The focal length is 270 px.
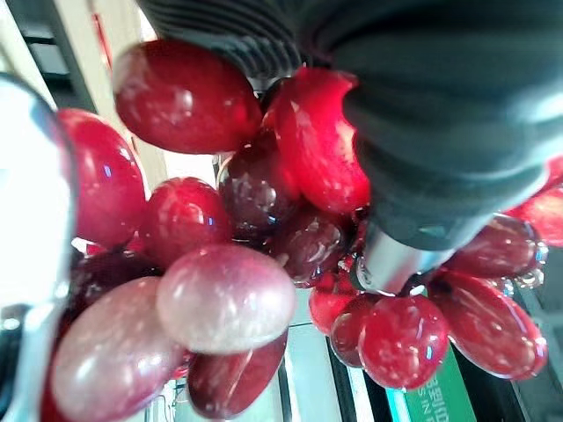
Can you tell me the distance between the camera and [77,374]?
62mm

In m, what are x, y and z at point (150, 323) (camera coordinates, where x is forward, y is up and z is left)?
(0.073, -0.025, 0.036)

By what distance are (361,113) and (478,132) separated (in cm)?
2.3

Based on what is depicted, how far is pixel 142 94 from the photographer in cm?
7.0

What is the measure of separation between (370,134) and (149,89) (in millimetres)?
55

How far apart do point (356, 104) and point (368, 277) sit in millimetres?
53

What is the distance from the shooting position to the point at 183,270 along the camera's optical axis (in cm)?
7.3

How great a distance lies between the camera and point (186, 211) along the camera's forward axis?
0.264 ft

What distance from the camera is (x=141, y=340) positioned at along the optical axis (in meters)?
0.07

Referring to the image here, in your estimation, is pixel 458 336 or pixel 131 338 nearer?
pixel 131 338

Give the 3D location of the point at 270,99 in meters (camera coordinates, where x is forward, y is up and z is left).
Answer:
(0.080, 0.037, 0.005)

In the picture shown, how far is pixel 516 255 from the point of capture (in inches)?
3.32

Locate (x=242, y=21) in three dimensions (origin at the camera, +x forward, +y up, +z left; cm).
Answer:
(6.2, 4.7, 1.0)

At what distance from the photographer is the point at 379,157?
6.2cm

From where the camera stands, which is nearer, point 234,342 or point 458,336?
point 234,342

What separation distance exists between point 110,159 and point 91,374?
51 millimetres

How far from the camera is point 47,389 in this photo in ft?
0.20

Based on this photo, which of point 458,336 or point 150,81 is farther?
point 458,336

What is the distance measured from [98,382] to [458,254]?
102mm

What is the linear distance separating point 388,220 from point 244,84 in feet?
0.17

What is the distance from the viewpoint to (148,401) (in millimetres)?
71
